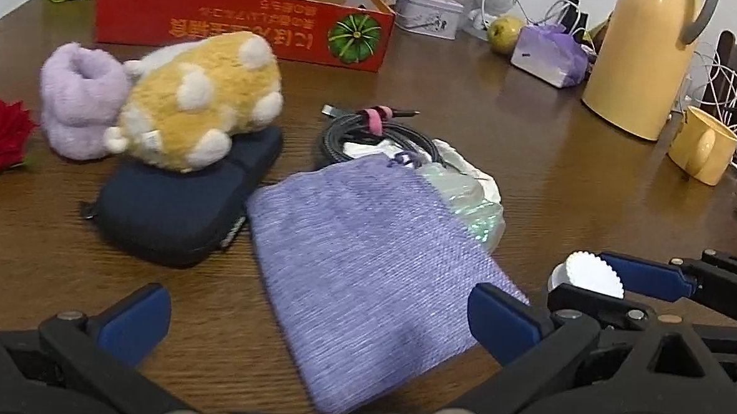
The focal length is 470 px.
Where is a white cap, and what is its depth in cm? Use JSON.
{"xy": [583, 270], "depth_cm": 19.9}
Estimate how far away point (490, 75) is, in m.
0.621
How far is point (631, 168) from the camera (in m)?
0.454
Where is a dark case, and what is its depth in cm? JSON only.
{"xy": [164, 217], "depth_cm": 21.4}
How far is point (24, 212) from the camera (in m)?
0.226
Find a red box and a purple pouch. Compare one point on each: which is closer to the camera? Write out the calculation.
Red box: pixel (153, 0), depth ~ 43.9 cm
Purple pouch: pixel (369, 264), depth ~ 20.7 cm
Comparison: 20.7 < 43.9
Closer: purple pouch
